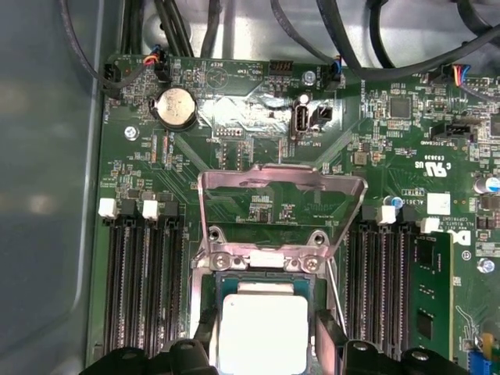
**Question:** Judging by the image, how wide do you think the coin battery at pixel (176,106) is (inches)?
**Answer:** 0.9 inches

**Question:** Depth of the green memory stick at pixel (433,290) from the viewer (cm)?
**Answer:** 14.4 centimetres

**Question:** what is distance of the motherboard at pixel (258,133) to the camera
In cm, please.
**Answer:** 16.9 centimetres

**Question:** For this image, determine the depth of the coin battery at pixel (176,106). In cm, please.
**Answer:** 16.2 centimetres

